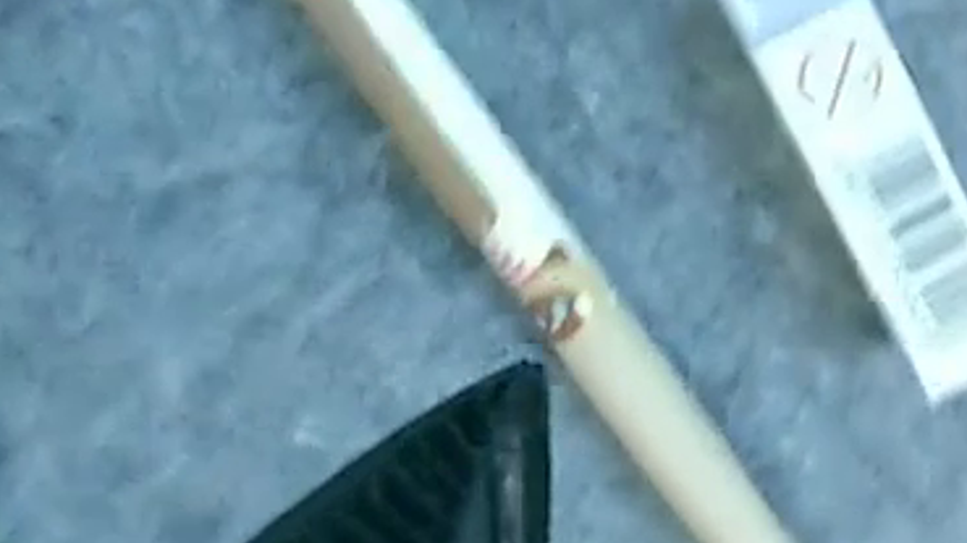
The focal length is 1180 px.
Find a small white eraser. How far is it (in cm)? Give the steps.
Pixel: (884, 163)
Opposite edges: (821, 196), (936, 139)
Size in pixels = √((936 − 821)² + (196 − 139)²) = 128 px
Physical size ≈ 1.6 cm
Depth = focal length × physical size / size in pixels = 1180 × 1.6 / 128 = 14.8 cm
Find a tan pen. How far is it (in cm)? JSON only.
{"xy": [475, 177], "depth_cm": 15.2}
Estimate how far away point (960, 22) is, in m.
0.16
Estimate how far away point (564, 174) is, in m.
0.16
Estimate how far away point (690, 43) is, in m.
0.16
